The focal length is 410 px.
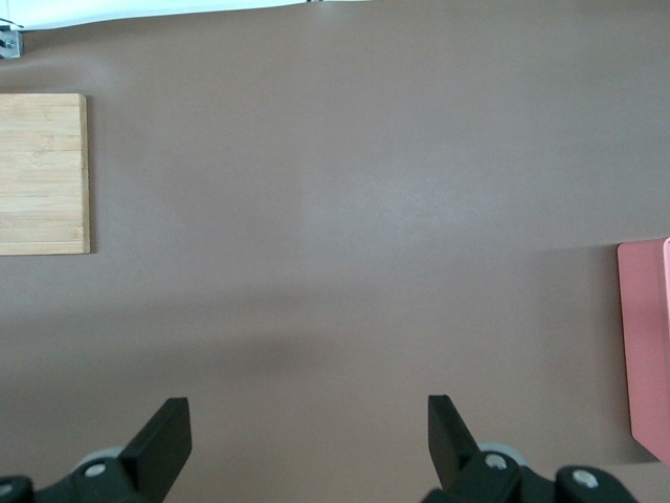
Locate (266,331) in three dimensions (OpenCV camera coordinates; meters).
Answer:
(-0.109, 0.120, 0.619)

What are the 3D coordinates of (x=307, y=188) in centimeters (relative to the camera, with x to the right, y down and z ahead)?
(-4.6, -9.9, 61.5)

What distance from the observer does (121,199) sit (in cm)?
61.9

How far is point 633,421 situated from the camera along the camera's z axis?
1.977 feet

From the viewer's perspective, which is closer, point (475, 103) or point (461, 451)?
point (461, 451)

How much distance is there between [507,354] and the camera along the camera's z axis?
615mm

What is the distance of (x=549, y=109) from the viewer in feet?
1.992

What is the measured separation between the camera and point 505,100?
1.995 ft

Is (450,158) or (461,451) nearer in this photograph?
(461,451)

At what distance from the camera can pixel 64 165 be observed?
0.603 m

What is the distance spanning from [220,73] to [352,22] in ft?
0.705

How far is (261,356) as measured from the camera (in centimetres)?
62.0

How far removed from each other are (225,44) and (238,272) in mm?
349

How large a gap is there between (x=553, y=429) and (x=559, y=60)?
1.840ft

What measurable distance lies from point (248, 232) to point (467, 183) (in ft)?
1.114

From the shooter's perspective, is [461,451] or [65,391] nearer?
[461,451]

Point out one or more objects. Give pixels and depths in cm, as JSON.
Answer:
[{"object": "pink bin", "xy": [647, 346], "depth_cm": 55.7}, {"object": "wooden cutting board", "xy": [42, 173], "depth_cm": 60.3}]

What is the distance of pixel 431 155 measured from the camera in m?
0.611
